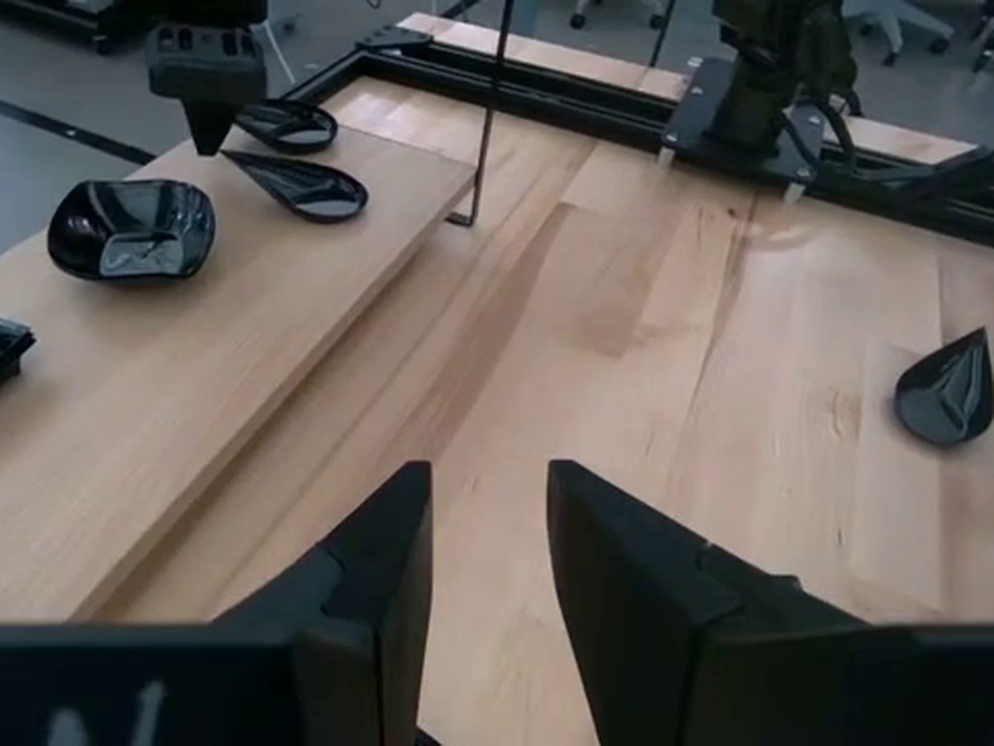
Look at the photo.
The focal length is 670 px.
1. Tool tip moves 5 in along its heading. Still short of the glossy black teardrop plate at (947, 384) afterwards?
yes
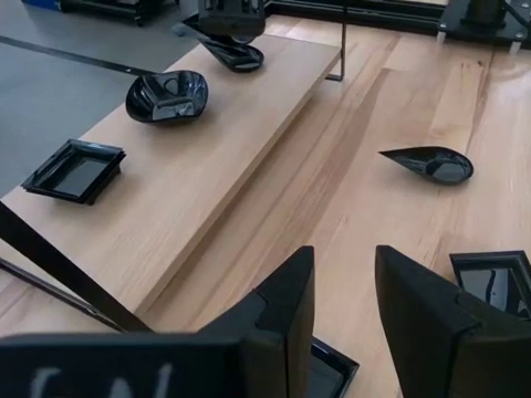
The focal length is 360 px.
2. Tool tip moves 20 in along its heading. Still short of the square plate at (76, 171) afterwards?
no
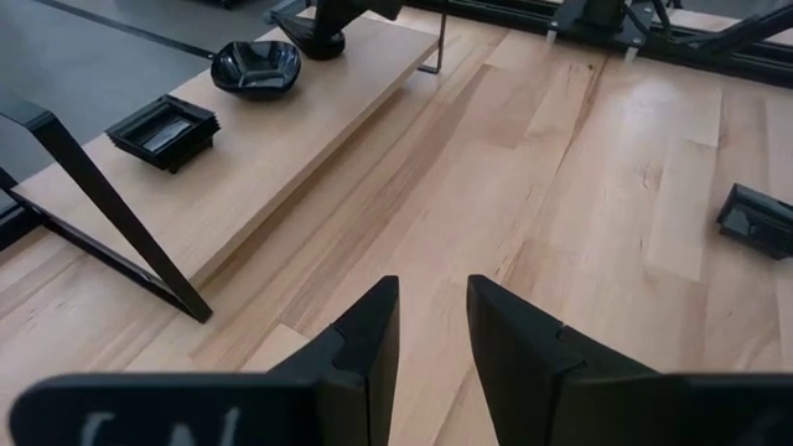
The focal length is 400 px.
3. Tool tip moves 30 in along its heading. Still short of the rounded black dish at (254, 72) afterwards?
no
